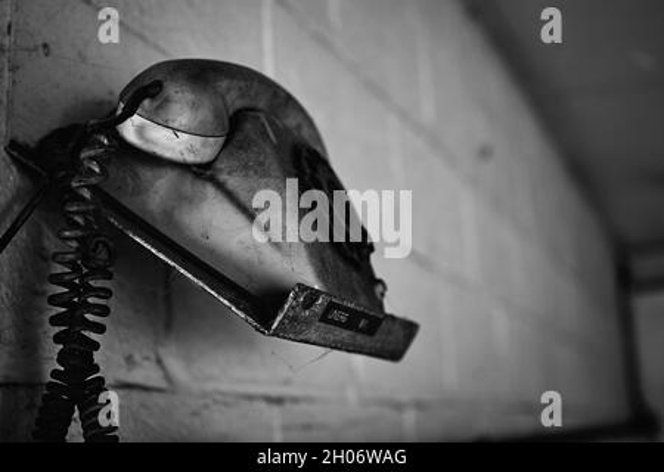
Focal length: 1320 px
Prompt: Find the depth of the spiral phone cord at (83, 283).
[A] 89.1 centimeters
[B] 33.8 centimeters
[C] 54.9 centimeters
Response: A

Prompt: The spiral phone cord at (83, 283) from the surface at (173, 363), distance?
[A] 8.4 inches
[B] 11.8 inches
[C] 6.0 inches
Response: A

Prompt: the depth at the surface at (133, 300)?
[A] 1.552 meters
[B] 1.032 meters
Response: B

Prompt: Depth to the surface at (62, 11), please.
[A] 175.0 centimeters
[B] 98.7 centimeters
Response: B

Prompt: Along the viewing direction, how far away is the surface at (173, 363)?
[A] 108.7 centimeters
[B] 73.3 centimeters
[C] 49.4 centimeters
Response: A

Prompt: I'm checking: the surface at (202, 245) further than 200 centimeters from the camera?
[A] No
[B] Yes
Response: A

